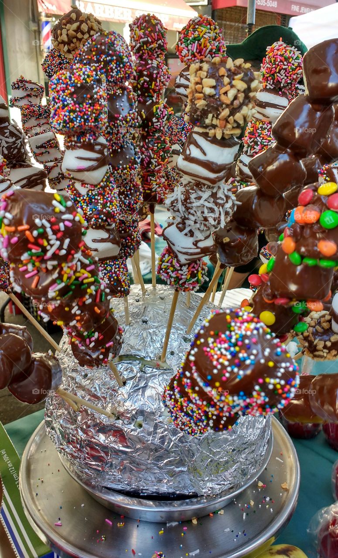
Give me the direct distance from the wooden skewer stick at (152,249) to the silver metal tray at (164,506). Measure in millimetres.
Approximately 300 millimetres
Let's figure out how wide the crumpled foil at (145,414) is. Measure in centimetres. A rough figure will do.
Approximately 22 centimetres
